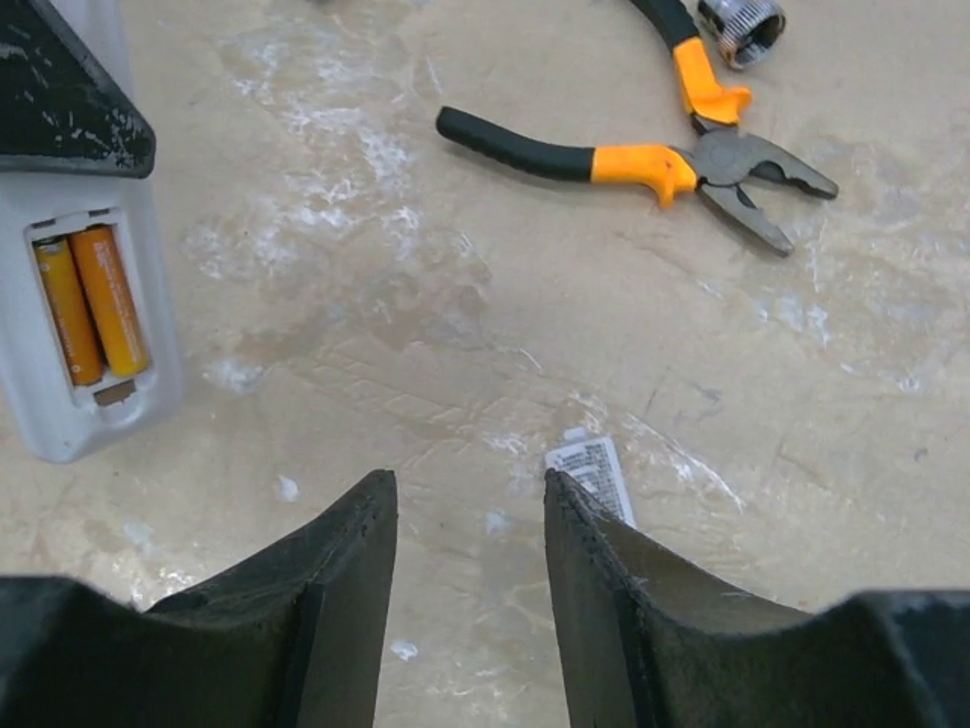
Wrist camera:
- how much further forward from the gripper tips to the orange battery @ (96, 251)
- Roughly 60 mm.
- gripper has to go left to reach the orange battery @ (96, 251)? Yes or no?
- Yes.
